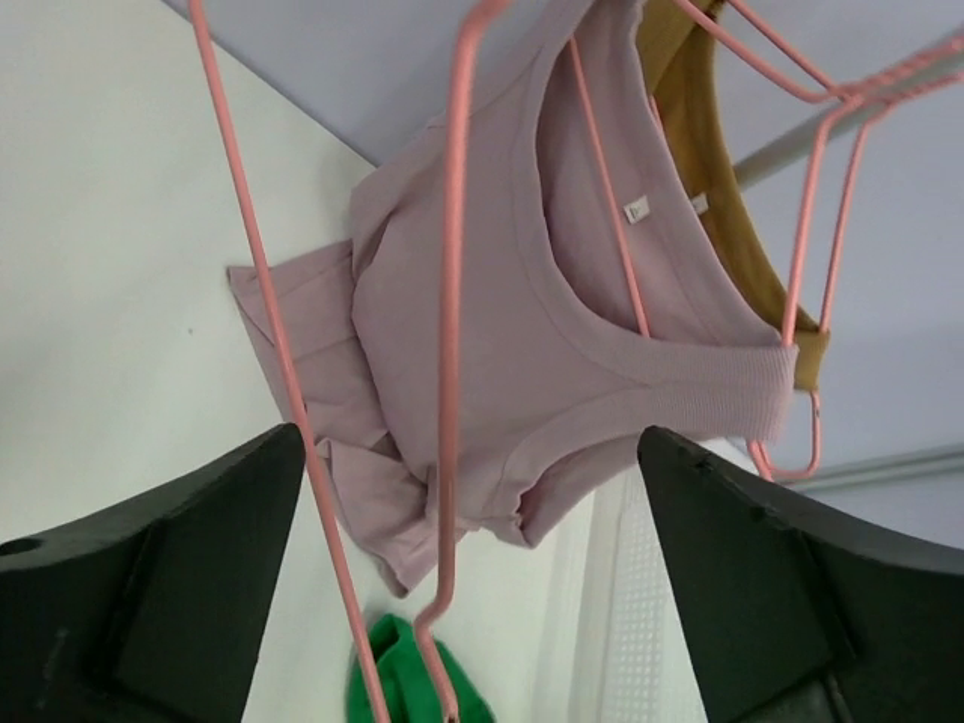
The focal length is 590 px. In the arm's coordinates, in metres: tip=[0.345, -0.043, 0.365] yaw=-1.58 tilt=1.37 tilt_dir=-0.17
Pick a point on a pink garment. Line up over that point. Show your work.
Pink garment: pixel (564, 384)
Spot straight below the gripper: (151, 565)
Gap right in the image ≈ 0.154 m
Gap up in the image ≈ 0.097 m
Image right, in the arm's axes = (cos(yaw), sin(yaw)) = (cos(-1.58), sin(-1.58)) = (-0.009, -1.000)
Image up, in the arm's axes = (-sin(yaw), cos(yaw)) = (1.000, -0.009)
Move = gap right × image right + gap up × image up = 0.154 × (-0.009, -1.000) + 0.097 × (1.000, -0.009) = (0.096, -0.155) m
New position = tip + move = (0.345, -0.043) + (0.096, -0.155) = (0.441, -0.198) m
Length of the move = √(0.096² + (-0.155)²) = 0.182 m
Lined up before the move (within 0.02 m)? 0.182 ≥ 0.02, so no
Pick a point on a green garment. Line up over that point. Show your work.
Green garment: pixel (407, 684)
Spot straight below the gripper: (151, 565)
Gap right in the image ≈ 0.200 m
Gap up in the image ≈ -0.075 m
Image right, in the arm's axes = (cos(yaw), sin(yaw)) = (cos(-1.58), sin(-1.58)) = (-0.009, -1.000)
Image up, in the arm's axes = (-sin(yaw), cos(yaw)) = (1.000, -0.009)
Move = gap right × image right + gap up × image up = 0.200 × (-0.009, -1.000) + (-0.075) × (1.000, -0.009) = (-0.077, -0.199) m
New position = tip + move = (0.345, -0.043) + (-0.077, -0.199) = (0.268, -0.242) m
Length of the move = √((-0.077)² + (-0.199)²) = 0.213 m
Lined up before the move (within 0.02 m)? 0.213 ≥ 0.02, so no
